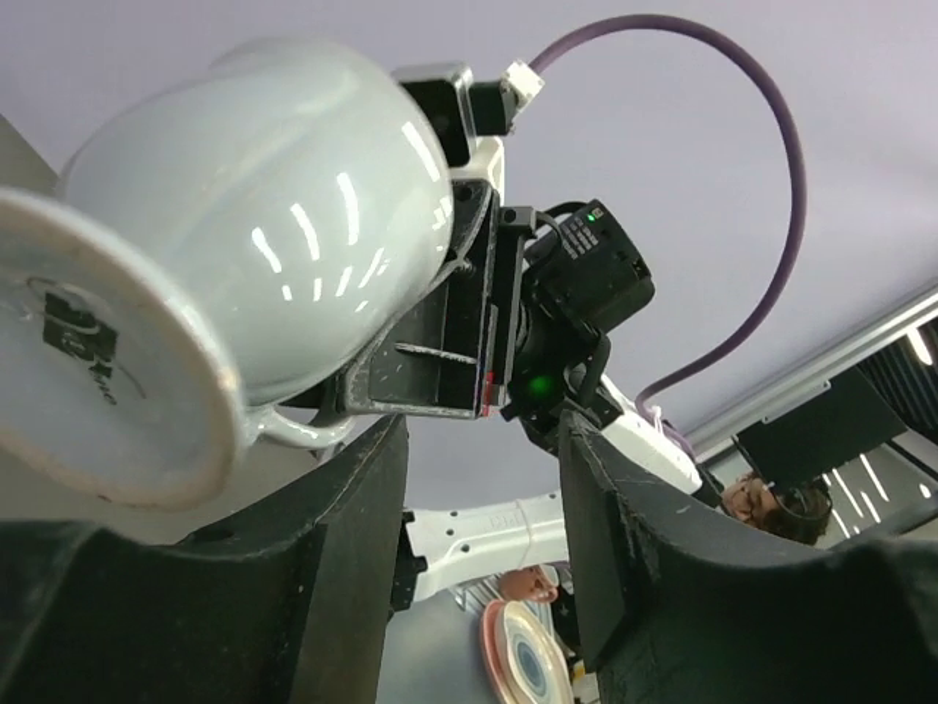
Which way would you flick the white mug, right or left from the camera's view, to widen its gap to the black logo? Right.
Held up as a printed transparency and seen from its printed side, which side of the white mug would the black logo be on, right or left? Left.
